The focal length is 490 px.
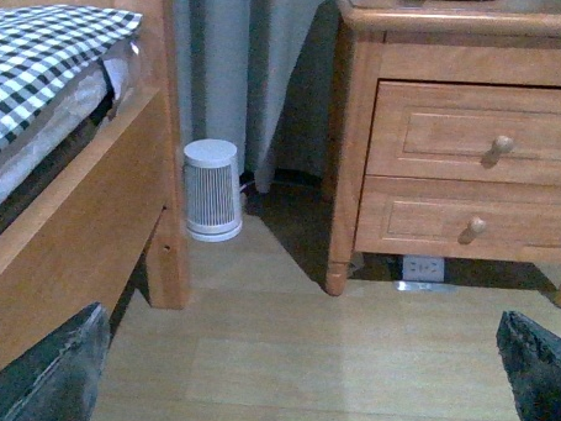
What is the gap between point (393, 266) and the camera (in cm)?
95.3

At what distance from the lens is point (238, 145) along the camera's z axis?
1.101m

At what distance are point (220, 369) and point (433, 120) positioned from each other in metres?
0.484

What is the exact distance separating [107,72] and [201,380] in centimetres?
45.7

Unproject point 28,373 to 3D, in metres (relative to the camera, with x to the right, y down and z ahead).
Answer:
(-0.039, 0.026, 0.074)

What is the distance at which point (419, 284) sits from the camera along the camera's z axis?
2.977ft

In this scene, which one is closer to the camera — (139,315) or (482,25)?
(482,25)

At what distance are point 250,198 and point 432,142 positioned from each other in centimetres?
52.1

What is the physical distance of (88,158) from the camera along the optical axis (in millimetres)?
434

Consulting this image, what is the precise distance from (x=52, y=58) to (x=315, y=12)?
708mm

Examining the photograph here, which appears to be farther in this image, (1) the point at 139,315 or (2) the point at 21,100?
(1) the point at 139,315

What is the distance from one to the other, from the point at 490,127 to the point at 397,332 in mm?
347

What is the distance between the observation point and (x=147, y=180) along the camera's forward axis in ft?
1.917

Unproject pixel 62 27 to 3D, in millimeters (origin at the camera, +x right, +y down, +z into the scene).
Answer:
(-206, -172, 457)

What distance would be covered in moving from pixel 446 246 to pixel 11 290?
0.694 meters

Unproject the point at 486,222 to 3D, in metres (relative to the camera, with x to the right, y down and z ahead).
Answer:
(0.329, 0.020, 0.800)

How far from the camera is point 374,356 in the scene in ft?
2.517

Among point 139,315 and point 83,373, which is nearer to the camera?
point 83,373

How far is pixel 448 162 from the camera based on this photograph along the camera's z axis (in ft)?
2.461

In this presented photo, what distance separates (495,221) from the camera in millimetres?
798

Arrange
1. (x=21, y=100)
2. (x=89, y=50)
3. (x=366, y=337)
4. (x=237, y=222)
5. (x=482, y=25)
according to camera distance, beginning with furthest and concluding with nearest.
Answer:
1. (x=237, y=222)
2. (x=366, y=337)
3. (x=482, y=25)
4. (x=89, y=50)
5. (x=21, y=100)

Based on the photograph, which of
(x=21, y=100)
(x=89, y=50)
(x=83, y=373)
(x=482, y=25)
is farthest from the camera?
(x=482, y=25)

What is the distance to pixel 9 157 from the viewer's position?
1.065ft
